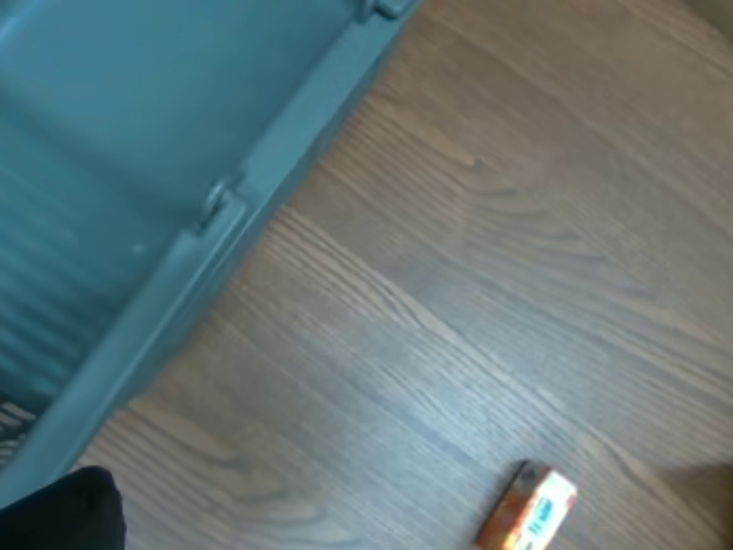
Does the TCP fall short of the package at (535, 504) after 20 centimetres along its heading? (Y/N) Y.
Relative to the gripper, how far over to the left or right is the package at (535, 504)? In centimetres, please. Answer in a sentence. The side offset from the fingertips to the package at (535, 504) works out to 4.4 centimetres right.
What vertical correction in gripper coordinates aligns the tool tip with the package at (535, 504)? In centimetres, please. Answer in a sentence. For the arm to point straight at the package at (535, 504), its up/down shift in gripper coordinates is 28.0 centimetres down.
